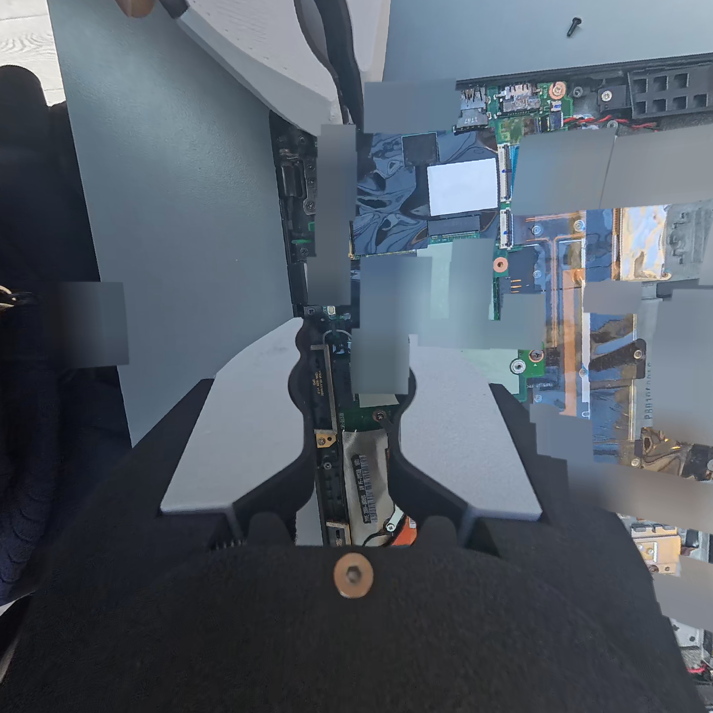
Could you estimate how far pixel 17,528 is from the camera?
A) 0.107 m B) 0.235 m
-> B)
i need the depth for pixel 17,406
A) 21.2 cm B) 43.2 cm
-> A)
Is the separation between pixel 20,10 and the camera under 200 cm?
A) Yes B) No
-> A)
